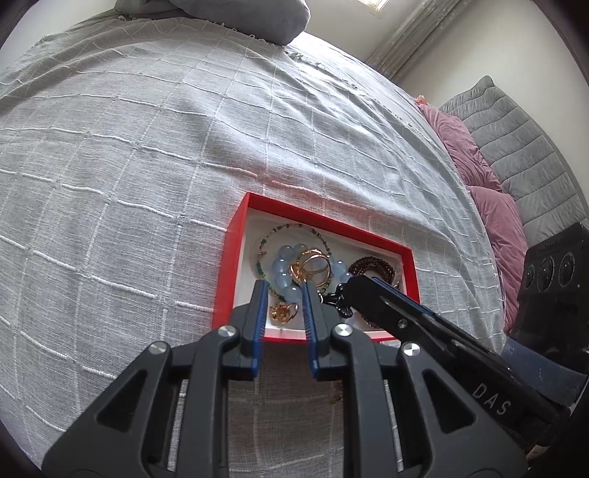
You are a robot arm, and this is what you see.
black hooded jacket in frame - no
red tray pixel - [236, 254]
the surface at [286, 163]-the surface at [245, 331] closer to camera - the surface at [245, 331]
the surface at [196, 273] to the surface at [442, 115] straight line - 153.2 cm
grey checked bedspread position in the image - [147, 166]
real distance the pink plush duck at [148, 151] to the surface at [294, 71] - not in the image
